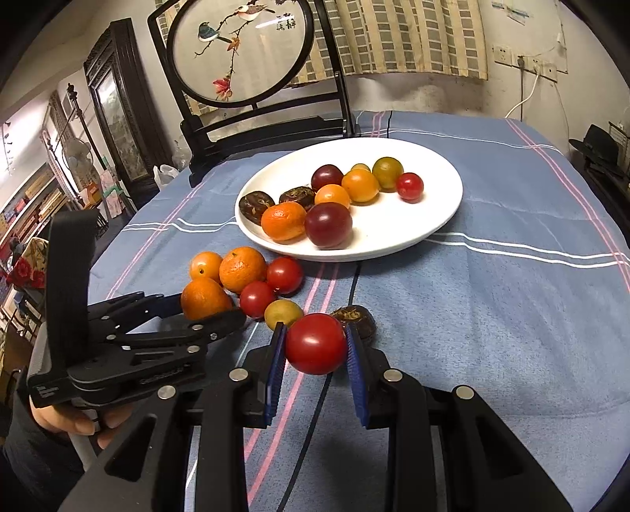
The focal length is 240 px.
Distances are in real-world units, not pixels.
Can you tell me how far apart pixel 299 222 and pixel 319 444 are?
0.583 ft

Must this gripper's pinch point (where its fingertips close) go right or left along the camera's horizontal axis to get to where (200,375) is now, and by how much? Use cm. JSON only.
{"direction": "left", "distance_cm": 6.6}

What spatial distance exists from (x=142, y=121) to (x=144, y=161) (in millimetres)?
273

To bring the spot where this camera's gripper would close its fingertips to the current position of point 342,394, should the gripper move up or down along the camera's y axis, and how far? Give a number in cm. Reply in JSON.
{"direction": "down", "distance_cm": 4.3}

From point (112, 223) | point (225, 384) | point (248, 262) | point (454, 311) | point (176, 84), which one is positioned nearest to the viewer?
point (225, 384)

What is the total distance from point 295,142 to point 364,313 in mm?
434

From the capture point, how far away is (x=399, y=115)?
0.465 meters

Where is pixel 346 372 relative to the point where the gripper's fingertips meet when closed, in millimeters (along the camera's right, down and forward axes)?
(19, 32, 18)

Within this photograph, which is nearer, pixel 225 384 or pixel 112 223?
pixel 225 384

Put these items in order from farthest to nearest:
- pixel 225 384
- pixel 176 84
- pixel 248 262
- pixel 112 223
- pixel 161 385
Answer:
pixel 112 223 → pixel 176 84 → pixel 248 262 → pixel 161 385 → pixel 225 384

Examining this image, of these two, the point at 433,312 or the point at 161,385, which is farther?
the point at 433,312

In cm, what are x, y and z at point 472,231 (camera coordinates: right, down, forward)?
(15.4, -3.6, 20.1)

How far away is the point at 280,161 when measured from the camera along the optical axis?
12.95 inches

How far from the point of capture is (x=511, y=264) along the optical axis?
16.5 centimetres

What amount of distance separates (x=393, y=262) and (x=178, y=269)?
0.796ft

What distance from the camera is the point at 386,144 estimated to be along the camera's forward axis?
308 millimetres

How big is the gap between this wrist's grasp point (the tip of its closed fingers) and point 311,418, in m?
0.058

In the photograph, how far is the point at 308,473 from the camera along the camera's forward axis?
0.106 meters

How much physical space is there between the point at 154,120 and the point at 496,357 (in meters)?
1.847

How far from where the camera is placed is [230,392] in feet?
0.219

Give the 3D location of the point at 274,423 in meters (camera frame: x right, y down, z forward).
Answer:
(-0.027, 0.101, 0.133)

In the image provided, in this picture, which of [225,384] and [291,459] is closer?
[225,384]

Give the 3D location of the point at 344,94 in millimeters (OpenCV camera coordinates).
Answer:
(47, -287, 325)

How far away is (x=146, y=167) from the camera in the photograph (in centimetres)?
120.6

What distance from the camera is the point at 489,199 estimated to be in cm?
22.6

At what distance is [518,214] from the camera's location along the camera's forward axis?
0.654 feet

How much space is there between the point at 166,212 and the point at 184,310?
0.315 metres
